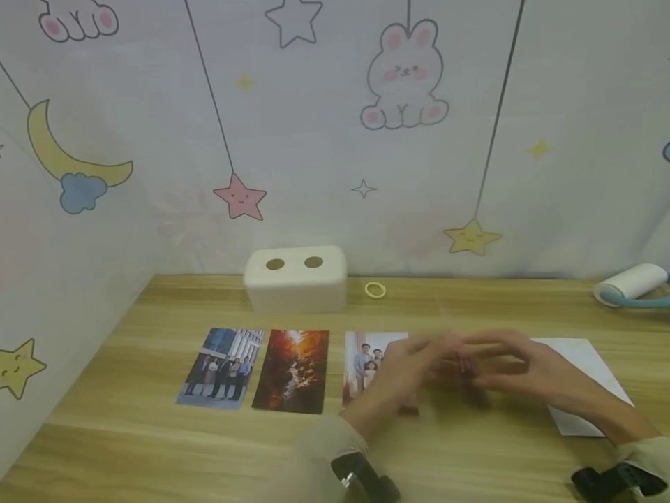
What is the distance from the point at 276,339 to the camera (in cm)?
57.6

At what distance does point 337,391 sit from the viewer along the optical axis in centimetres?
49.6

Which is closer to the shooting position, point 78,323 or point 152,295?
point 78,323

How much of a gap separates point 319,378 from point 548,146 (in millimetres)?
479

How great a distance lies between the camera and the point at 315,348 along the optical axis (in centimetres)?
55.9

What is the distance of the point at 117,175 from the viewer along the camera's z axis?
0.580 metres

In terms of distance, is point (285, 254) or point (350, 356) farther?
point (285, 254)

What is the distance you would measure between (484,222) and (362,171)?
22.4cm

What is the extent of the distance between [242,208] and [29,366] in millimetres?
411

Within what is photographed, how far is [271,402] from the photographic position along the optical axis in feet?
1.577

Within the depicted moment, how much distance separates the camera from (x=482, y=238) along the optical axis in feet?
2.022

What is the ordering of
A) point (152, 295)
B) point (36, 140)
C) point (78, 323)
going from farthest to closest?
1. point (152, 295)
2. point (78, 323)
3. point (36, 140)

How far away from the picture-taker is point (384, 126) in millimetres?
503

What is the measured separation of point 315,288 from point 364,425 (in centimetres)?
26.3

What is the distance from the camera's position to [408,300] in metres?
0.631

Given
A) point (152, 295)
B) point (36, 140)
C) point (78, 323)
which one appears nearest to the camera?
point (36, 140)

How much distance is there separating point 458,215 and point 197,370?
0.513m

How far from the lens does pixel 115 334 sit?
1.933 ft

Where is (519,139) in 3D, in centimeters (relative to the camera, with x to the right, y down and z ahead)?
(24.7, -16.8, 49.1)

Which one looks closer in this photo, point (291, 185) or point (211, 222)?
point (291, 185)

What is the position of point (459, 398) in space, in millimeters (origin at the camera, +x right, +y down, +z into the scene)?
(164, 218, 475)

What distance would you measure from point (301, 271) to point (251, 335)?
0.495ft

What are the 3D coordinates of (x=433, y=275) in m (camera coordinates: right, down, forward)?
(0.189, 0.052, 0.687)
